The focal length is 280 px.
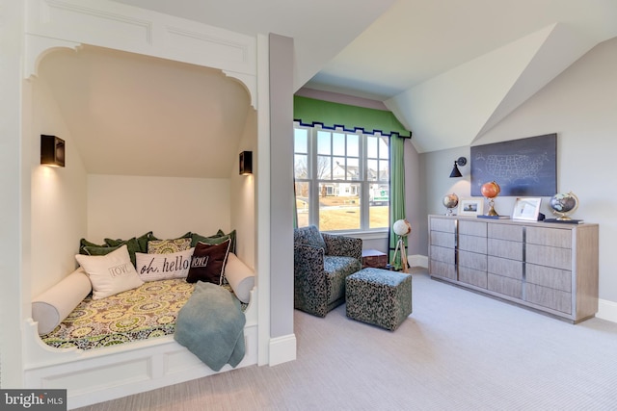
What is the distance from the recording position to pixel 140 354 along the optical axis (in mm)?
1729

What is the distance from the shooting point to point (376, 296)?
8.57 feet

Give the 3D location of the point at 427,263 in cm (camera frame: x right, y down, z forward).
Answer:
(201, 97, 466)

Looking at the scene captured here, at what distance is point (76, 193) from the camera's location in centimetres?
241

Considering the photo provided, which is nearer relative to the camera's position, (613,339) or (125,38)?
(125,38)

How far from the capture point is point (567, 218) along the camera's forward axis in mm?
2830

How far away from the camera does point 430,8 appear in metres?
2.26

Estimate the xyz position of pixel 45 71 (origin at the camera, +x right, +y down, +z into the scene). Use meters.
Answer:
(-1.73, -0.88, 1.82)

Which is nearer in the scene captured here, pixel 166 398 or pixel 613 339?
pixel 166 398

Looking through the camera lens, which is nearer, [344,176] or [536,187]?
[536,187]

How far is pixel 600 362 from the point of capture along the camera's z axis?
6.72 feet

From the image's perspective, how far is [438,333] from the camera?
2.50m

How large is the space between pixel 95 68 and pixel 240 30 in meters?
1.04

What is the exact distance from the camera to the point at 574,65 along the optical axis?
2.97m

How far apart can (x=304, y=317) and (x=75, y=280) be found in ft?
6.44

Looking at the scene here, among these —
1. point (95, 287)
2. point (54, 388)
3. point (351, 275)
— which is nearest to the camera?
point (54, 388)

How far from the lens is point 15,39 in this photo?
4.73ft

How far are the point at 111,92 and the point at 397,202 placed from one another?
3.93 meters

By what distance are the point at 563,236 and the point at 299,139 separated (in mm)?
3146

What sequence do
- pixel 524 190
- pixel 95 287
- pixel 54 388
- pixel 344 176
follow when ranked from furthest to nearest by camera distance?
pixel 344 176 → pixel 524 190 → pixel 95 287 → pixel 54 388

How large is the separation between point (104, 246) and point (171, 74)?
1693mm

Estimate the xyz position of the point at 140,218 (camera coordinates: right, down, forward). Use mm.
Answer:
(-1742, 140, 2861)

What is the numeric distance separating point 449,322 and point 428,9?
9.29 ft
